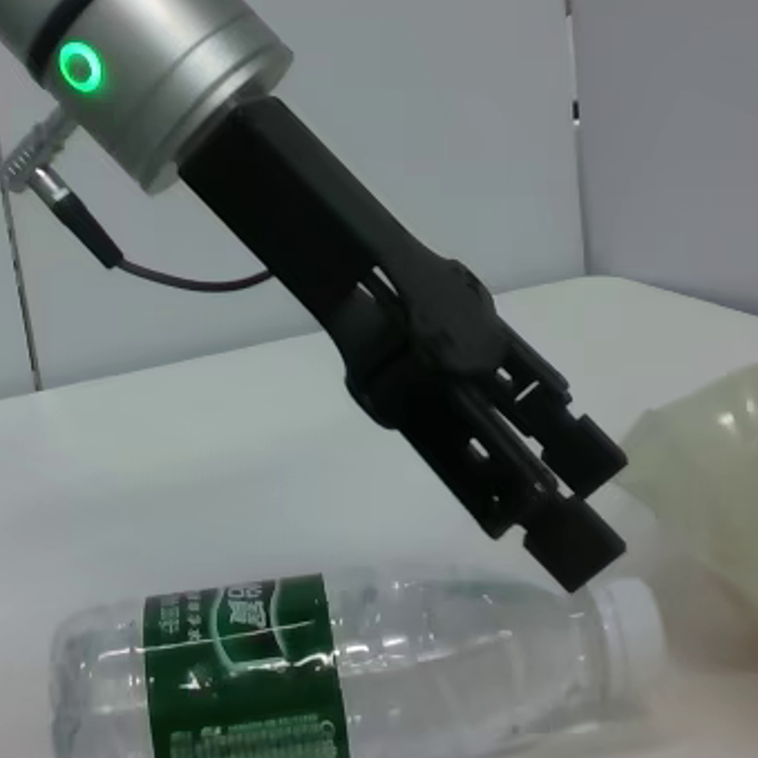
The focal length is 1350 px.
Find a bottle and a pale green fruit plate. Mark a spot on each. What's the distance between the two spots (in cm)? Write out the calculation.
Bottle: at (332, 680), depth ≈ 38.1 cm
Pale green fruit plate: at (709, 448), depth ≈ 51.5 cm
Difference in the image plane ≈ 15.6 cm
Depth difference = 51.5 - 38.1 = 13.4 cm
Distance = sqrt(difference in the image plane^2 + depth difference^2) = sqrt(15.6^2 + 13.4^2) = 20.6 cm
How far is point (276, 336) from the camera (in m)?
0.918
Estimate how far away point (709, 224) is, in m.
0.855
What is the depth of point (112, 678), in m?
0.389
